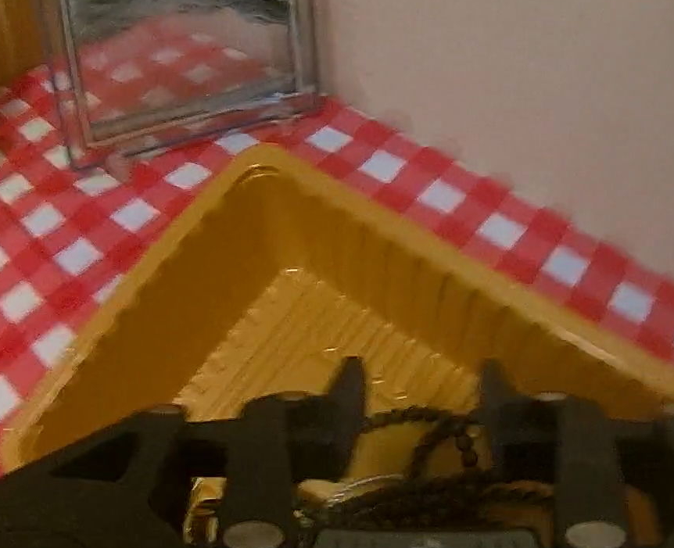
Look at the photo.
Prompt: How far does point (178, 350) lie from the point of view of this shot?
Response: 301 millimetres

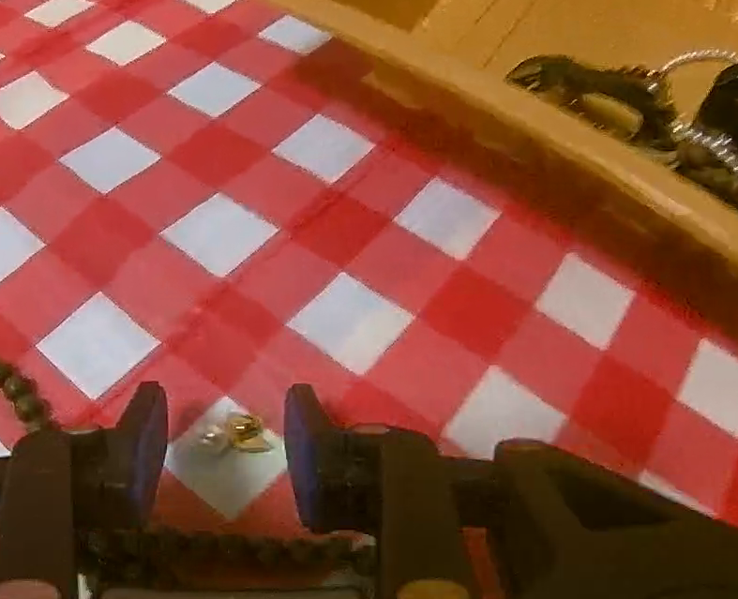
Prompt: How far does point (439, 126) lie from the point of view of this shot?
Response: 266 millimetres

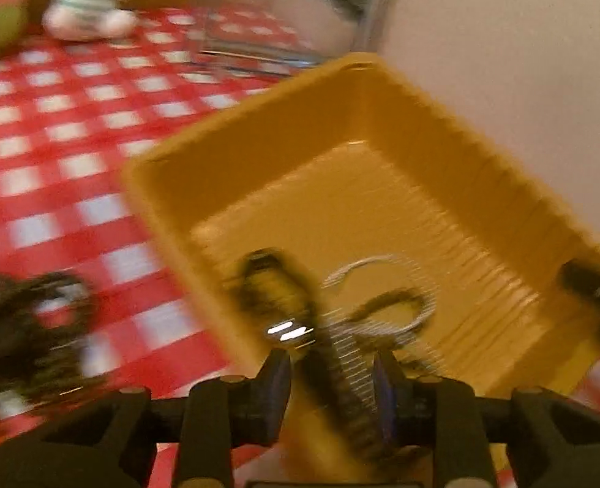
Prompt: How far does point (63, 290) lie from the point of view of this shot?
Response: 260 millimetres

